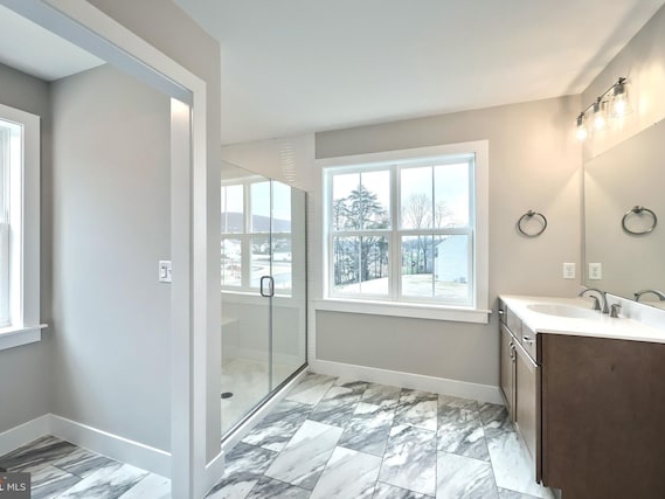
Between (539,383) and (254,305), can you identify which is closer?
(539,383)

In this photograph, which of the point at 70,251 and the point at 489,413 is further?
the point at 489,413

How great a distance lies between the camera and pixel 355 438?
2.14 metres

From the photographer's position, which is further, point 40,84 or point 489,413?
point 489,413

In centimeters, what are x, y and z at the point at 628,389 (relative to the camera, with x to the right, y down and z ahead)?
(139, 66, 155)

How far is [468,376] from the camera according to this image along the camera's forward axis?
274cm

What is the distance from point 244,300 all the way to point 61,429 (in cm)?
142

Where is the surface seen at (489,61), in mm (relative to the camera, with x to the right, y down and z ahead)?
(965, -1164, 2002)

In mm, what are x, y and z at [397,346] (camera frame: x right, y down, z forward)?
(596, 890, 2948)

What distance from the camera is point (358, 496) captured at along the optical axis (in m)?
1.66

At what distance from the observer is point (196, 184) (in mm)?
1549

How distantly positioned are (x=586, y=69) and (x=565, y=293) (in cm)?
156

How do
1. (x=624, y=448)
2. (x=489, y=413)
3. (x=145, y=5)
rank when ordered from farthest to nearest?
1. (x=489, y=413)
2. (x=624, y=448)
3. (x=145, y=5)

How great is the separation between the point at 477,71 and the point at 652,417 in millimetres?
2107

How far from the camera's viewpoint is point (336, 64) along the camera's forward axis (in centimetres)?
201

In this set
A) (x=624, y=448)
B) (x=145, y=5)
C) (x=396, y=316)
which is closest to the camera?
(x=145, y=5)

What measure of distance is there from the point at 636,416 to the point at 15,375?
11.3ft

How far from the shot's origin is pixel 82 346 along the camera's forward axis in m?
1.99

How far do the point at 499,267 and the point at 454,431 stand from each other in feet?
4.28

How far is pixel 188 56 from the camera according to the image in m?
1.54

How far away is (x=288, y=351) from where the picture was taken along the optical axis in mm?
3044

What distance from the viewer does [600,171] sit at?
2.21m

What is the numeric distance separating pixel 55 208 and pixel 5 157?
16.5 inches
